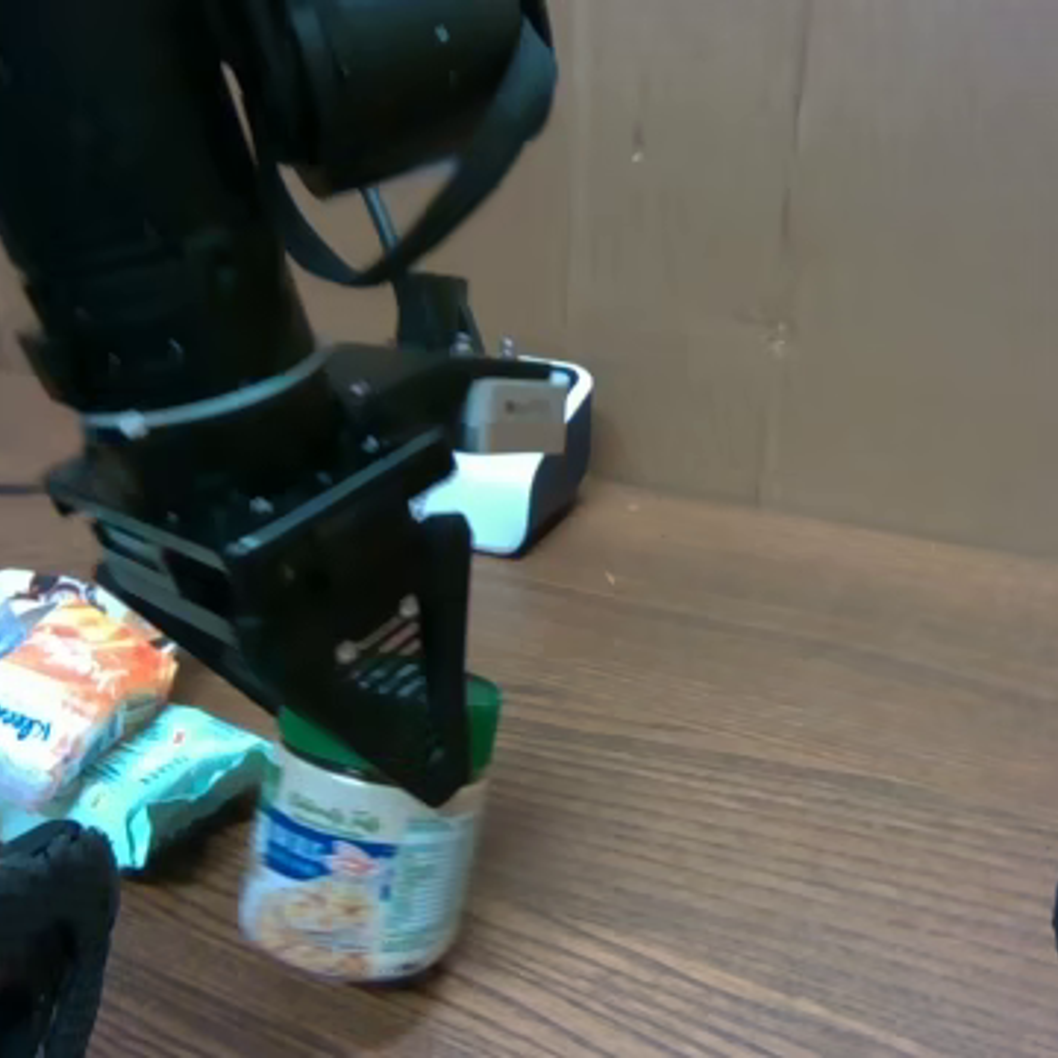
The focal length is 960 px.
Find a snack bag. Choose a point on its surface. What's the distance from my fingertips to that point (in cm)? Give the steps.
Where the fingertips would meet: at (603, 875), depth: about 9.5 cm
Snack bag: at (36, 715), depth: about 32.3 cm
Forward = object depth - fingertip depth = 32.3 - 9.5 = 22.8 cm
Right of the fingertips: about -19.4 cm
Down from the fingertips: about 3.0 cm
Straight-line distance = sqrt(forward^2 + right^2 + down^2) = sqrt(22.8^2 + (-19.4)^2 + 3.0^2) = 30.1 cm
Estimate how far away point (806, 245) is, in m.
0.575
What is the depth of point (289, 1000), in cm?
29.1
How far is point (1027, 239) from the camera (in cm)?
52.5
